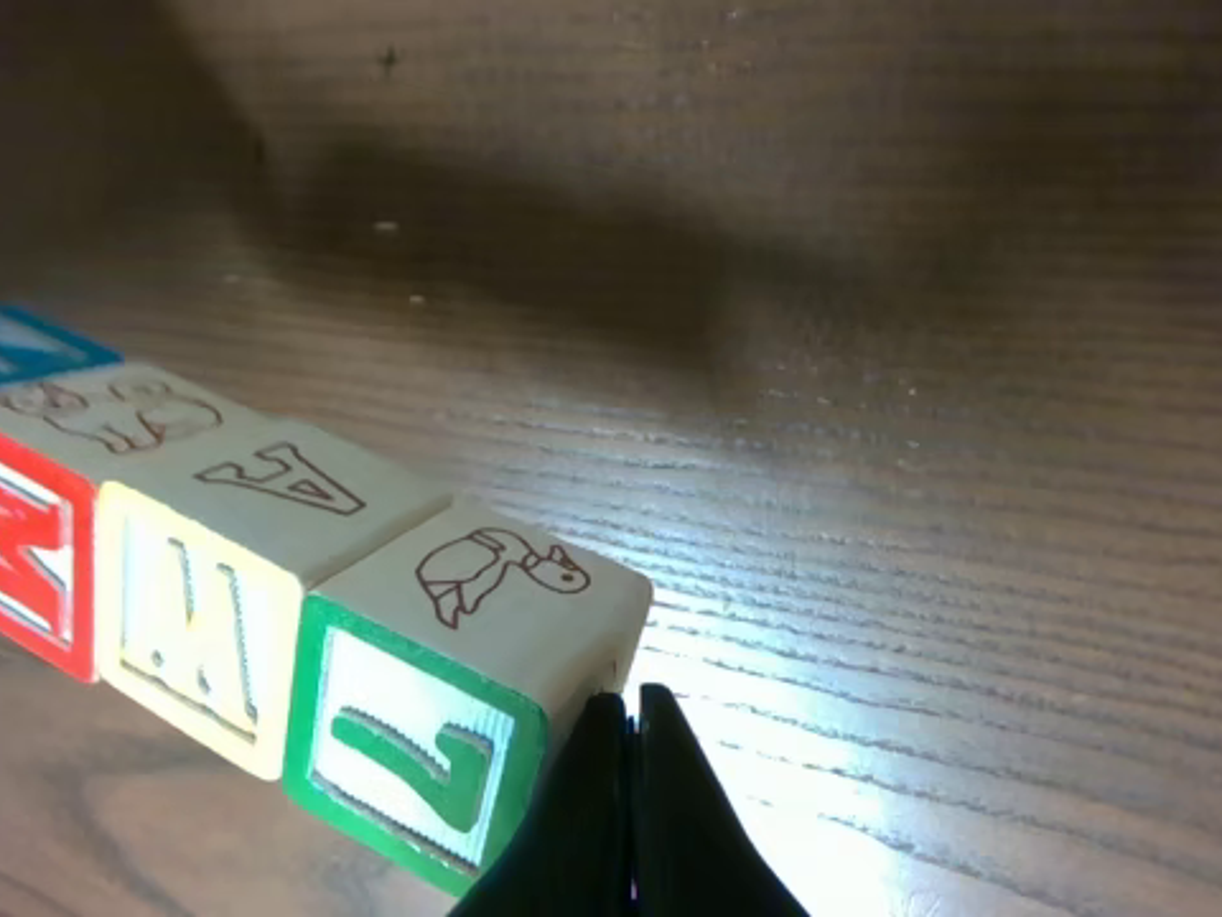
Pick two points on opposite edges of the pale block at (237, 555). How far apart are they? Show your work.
Real span ~ 4.1 cm
Endpoints: (145, 705), (316, 430)
Apparent span = sqrt((316 - 145)**2 + (705 - 430)**2) = 324 px
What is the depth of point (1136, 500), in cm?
14.9
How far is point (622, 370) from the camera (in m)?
0.173
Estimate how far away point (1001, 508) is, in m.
0.155
